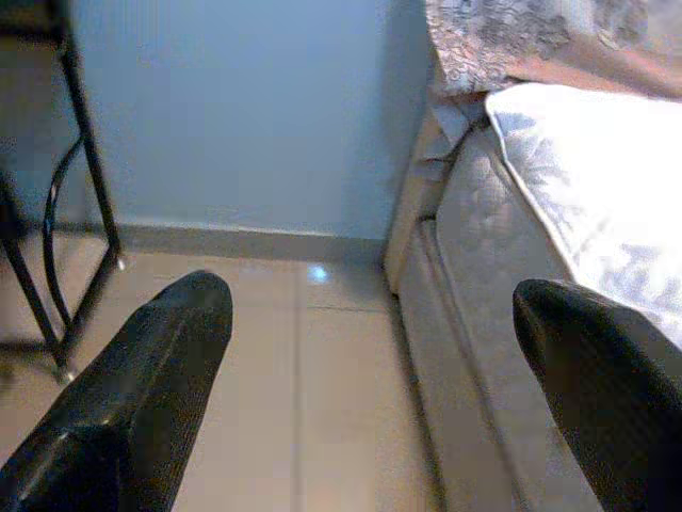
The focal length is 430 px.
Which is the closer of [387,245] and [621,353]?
[621,353]

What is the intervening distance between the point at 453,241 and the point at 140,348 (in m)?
0.714

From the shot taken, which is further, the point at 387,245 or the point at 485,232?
the point at 387,245

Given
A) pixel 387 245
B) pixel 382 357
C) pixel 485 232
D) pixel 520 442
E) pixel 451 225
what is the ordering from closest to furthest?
1. pixel 520 442
2. pixel 485 232
3. pixel 451 225
4. pixel 382 357
5. pixel 387 245

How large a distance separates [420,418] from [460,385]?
0.684 feet

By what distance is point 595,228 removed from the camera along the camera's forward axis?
450 millimetres

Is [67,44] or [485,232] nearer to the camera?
[485,232]

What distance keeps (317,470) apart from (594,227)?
592 mm

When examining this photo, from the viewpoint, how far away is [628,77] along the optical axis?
0.760m

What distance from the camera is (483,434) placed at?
1.906 feet

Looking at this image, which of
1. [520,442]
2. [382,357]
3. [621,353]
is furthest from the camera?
[382,357]

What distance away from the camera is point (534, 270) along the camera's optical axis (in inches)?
19.63

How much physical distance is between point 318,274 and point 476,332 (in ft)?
1.706

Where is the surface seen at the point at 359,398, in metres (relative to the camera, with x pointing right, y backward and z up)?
(0.033, -0.851, -0.288)

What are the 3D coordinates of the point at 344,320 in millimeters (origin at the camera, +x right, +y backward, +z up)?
(5, -980, -155)

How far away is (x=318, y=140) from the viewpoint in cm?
94.4

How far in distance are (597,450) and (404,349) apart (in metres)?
0.892

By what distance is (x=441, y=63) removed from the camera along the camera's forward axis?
66.3cm

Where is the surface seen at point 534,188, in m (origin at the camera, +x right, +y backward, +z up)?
(0.242, -0.545, 0.081)

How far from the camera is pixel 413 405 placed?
2.812ft

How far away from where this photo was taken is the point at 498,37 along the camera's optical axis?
0.726 metres

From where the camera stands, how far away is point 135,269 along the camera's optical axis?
1011mm

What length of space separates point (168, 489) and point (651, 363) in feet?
0.250
